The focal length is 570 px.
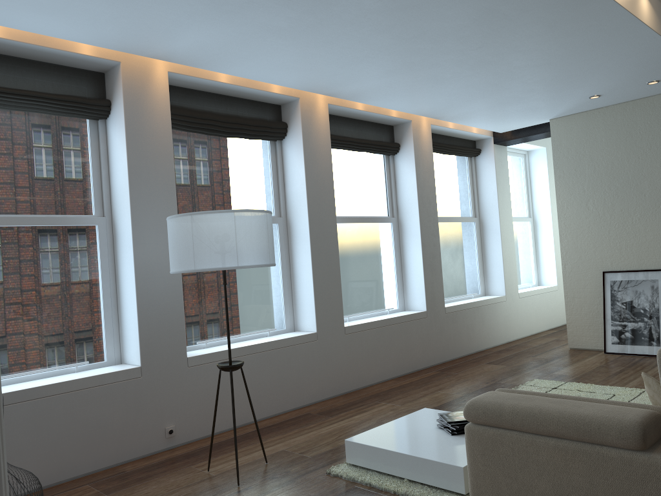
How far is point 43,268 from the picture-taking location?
420cm

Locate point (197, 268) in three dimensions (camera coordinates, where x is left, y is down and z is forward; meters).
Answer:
(0.81, 0.12, 3.52)

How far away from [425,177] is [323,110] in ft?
5.97

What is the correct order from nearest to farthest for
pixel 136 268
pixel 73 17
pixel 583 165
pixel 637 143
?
pixel 73 17
pixel 136 268
pixel 637 143
pixel 583 165

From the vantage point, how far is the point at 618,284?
6.92 m

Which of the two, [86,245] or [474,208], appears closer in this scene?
[86,245]

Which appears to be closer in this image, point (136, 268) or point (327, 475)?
point (327, 475)

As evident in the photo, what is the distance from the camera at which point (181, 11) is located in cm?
360

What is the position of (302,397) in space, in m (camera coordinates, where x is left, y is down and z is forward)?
(0.27, 1.42, 5.44)

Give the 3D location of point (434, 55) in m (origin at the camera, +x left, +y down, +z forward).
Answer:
(-0.86, -1.59, 4.75)

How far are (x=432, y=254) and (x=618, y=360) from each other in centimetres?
241

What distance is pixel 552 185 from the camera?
9698 millimetres

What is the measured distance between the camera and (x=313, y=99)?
5.81 meters

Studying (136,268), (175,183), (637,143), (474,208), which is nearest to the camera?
(136,268)

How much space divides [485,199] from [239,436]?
5.41 meters

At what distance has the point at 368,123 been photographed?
22.5ft

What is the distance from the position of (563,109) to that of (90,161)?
17.8 ft

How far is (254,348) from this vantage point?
16.7 feet

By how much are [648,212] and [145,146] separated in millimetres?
5638

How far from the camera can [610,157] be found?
22.9 ft

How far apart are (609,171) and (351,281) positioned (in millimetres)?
3458

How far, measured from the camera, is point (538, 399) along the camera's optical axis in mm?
2485

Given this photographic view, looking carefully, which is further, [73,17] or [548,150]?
[548,150]
